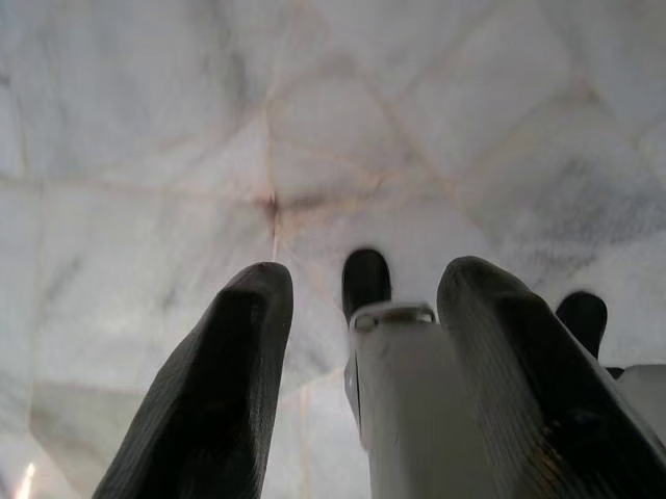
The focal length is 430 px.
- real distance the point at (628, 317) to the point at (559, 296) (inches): 4.3
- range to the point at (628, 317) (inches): 25.2
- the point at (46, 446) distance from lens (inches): 27.5
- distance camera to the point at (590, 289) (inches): 25.2
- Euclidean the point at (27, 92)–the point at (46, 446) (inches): 22.6
